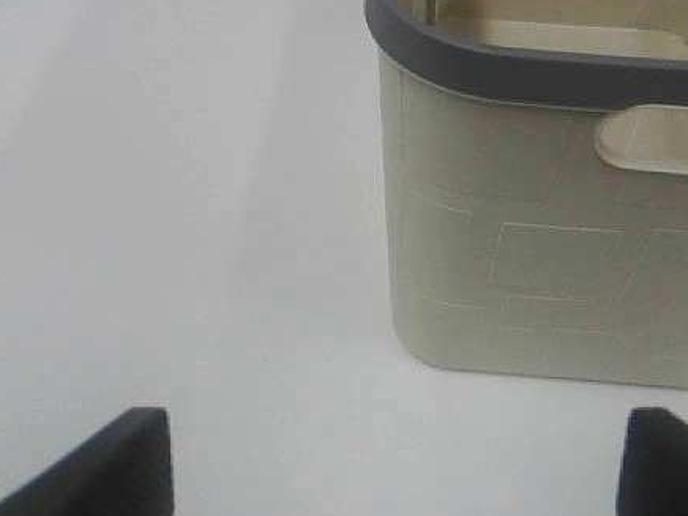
Relative to the spot at pixel (392, 507), how far back does the spot at pixel (190, 228) sit in millimetres? No need to be exact. Number only.
104

Is the beige bin at (605, 254) farther from the camera than the spot at pixel (396, 338), or is it the other way around?
spot at pixel (396, 338)

Given the spot at pixel (229, 5) and the spot at pixel (393, 486), return the one farther from the camera.
spot at pixel (229, 5)

depth of the spot at pixel (186, 365)
I need it in millimetres. No need to be exact. Number only.
410

The spot at pixel (297, 422) is less than 900 mm from camera, true? Yes or no?
yes

